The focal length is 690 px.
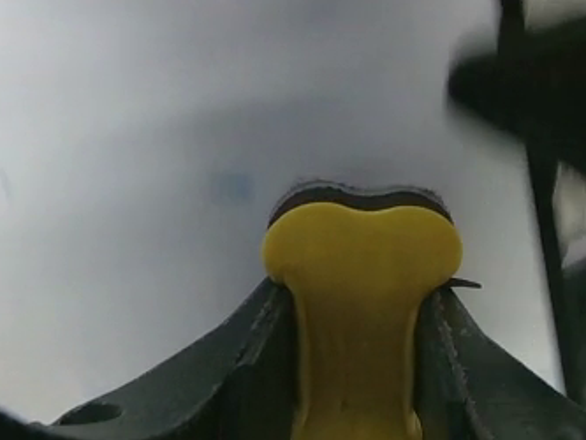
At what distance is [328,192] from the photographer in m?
0.131

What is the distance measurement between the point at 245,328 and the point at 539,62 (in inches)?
2.56

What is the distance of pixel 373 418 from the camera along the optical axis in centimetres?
13.9

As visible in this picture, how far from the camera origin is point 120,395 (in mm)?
87

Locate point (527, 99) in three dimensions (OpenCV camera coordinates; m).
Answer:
(0.041, -0.021, 0.116)

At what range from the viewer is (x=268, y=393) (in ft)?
0.322

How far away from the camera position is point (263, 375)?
95 mm

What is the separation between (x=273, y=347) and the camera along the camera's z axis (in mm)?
102

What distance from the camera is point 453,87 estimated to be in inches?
4.98

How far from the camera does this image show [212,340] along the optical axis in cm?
10.5

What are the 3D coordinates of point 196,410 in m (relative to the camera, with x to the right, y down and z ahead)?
(-0.010, 0.020, 0.075)

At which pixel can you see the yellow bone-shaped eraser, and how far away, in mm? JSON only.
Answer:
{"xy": [352, 358], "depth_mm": 134}

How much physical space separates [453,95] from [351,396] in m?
0.062

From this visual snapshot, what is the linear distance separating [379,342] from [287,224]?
0.029 m

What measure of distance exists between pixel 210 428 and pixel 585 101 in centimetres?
7.9
